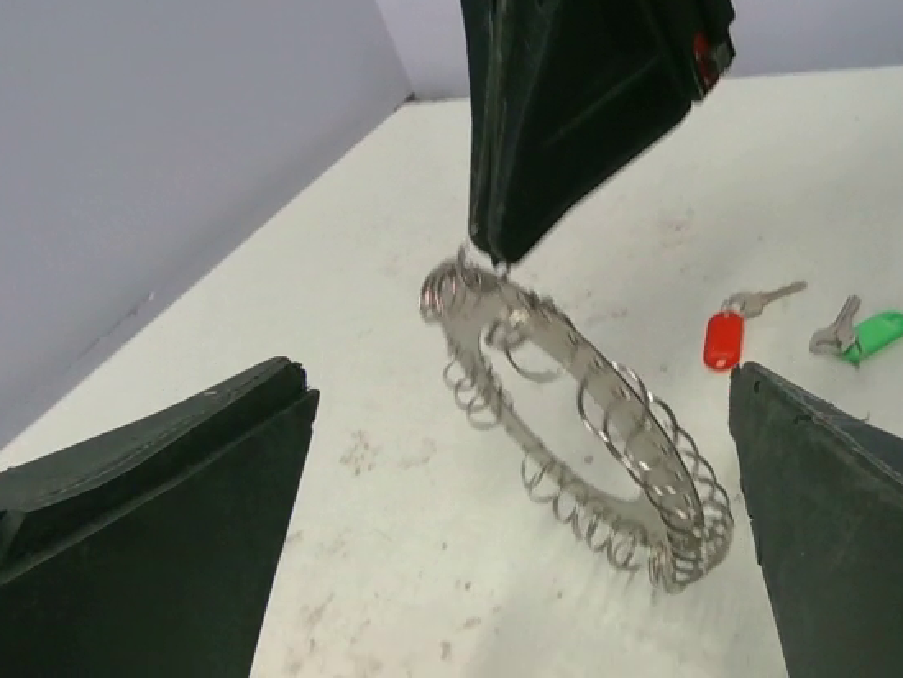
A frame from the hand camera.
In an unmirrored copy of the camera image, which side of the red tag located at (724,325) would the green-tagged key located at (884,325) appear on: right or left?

right

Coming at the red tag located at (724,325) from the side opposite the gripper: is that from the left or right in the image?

right

